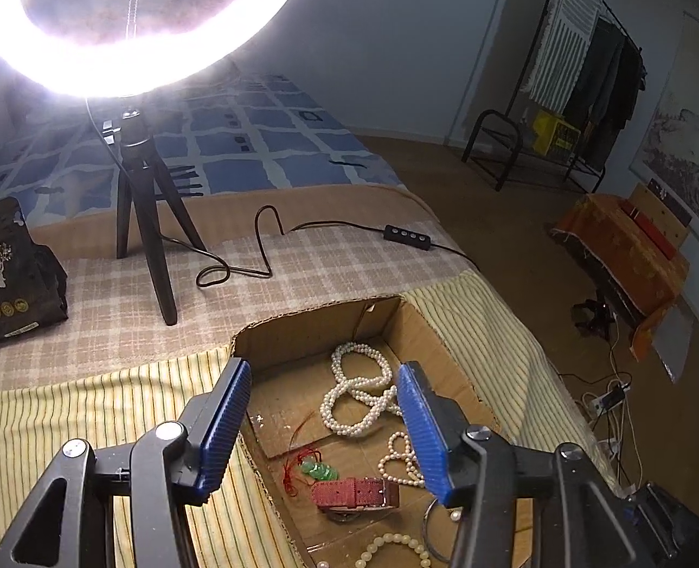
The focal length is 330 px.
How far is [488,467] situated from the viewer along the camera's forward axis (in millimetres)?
63

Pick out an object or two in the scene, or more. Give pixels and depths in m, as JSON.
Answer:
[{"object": "cardboard tray", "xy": [445, 357], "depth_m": 0.278}]

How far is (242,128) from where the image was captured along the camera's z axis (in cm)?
70.6

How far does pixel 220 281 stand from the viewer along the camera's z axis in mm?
350

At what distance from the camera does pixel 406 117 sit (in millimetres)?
1788

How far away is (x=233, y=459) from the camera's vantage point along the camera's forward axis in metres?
0.23

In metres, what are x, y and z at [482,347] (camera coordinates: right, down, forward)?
(0.157, 0.074, 0.366)

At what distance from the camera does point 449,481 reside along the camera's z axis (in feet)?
0.21

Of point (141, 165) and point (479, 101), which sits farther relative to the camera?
point (479, 101)

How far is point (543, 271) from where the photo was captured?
4.016 ft

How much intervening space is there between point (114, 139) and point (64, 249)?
21.7cm

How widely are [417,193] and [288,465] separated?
134.3 centimetres

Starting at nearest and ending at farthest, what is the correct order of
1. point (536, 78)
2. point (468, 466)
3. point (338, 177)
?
point (468, 466), point (338, 177), point (536, 78)

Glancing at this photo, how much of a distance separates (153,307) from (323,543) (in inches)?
10.86

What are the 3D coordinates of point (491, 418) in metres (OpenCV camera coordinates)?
(0.117, 0.108, 0.239)

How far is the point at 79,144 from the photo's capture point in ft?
1.71

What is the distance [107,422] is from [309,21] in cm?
162.0

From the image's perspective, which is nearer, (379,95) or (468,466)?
(468,466)
